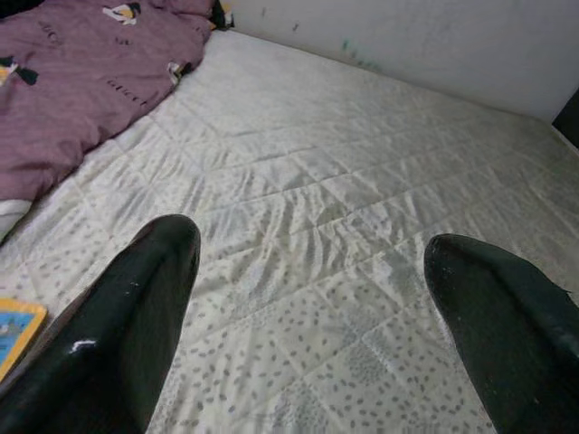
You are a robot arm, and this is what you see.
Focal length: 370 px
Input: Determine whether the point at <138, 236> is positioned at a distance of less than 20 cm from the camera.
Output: Yes.
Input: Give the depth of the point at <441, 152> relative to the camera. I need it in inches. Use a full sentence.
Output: The depth of the point at <441, 152> is 36.6 in.
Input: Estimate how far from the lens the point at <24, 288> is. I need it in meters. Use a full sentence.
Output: The point at <24, 288> is at a depth of 0.402 m.
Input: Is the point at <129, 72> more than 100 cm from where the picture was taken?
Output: No.
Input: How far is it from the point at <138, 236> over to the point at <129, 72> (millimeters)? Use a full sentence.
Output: The actual distance between the point at <138, 236> and the point at <129, 72> is close to 829 mm.
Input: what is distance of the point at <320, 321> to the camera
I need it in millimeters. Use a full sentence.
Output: The range from the camera to the point at <320, 321> is 461 mm.
